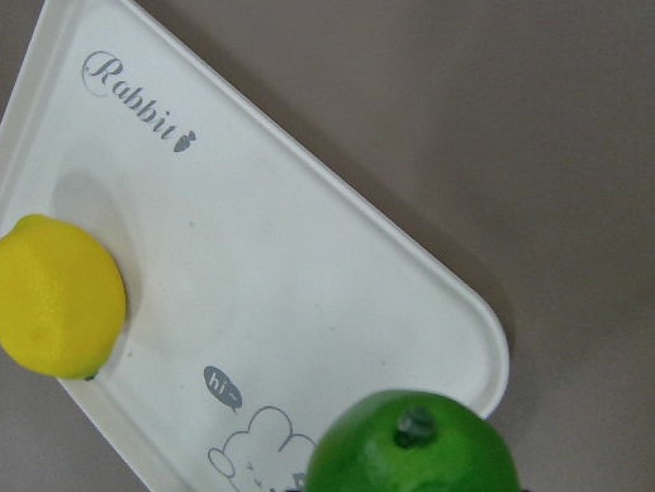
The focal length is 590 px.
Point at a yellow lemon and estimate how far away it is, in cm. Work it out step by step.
Pixel: (52, 296)
Opposite edges: (21, 364), (82, 228)
Span in pixels = √((82 - 21)² + (364 - 228)²) = 149 px
Physical span ≈ 7.5 cm
Distance from the camera = focal length × physical span / span in pixels = 590 × 7.5 / 149 = 29.7 cm
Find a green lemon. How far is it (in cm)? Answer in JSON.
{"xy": [407, 446], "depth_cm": 12.3}
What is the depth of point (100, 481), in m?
0.375
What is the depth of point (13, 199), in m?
0.373
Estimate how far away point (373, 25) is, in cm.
25.2
